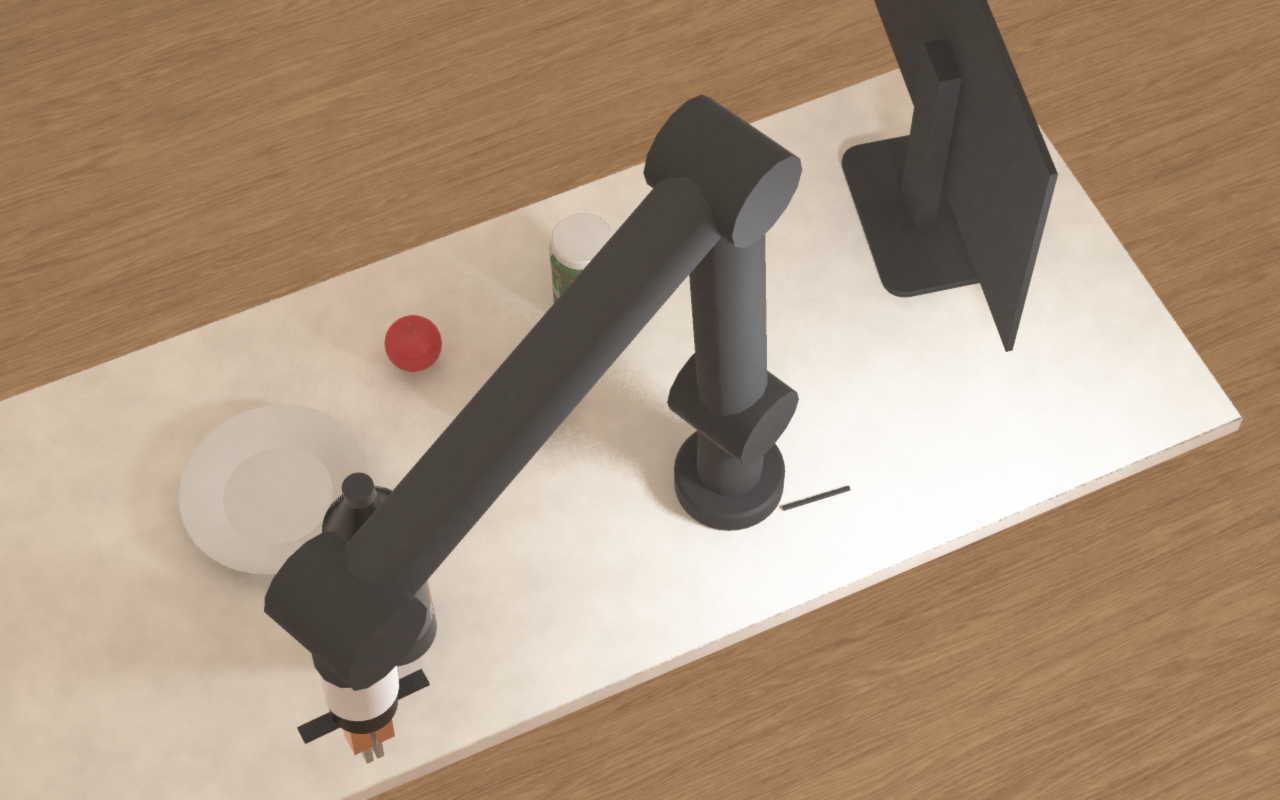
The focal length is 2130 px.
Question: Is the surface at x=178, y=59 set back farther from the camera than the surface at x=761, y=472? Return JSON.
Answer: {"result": true}

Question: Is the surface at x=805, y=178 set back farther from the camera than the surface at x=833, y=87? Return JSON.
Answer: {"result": false}

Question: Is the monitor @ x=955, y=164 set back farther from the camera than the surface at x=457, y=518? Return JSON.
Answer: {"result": true}

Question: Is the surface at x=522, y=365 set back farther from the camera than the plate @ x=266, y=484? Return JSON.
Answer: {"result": false}

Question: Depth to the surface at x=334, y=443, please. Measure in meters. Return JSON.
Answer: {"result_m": 2.34}

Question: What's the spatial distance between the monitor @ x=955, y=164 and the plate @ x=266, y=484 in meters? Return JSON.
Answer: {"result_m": 0.83}

